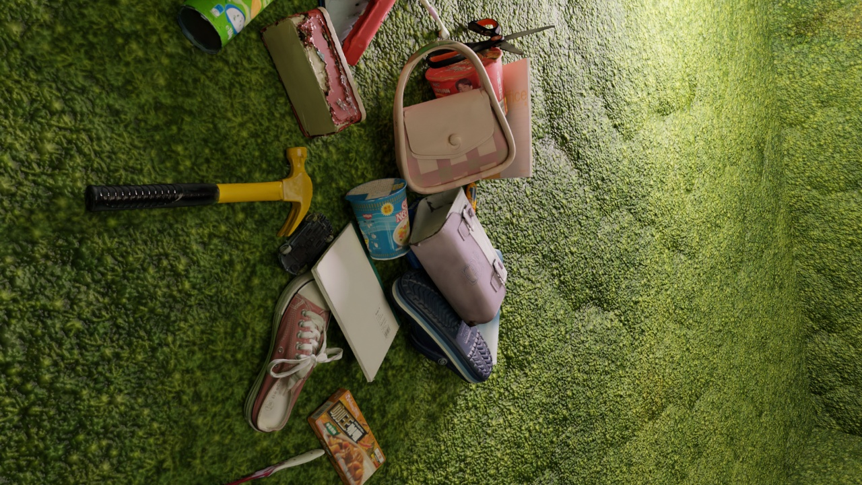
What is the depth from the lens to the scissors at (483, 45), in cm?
107.4
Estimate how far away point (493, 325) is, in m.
1.14
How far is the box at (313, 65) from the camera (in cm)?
87.7
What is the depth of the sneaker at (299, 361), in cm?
88.0
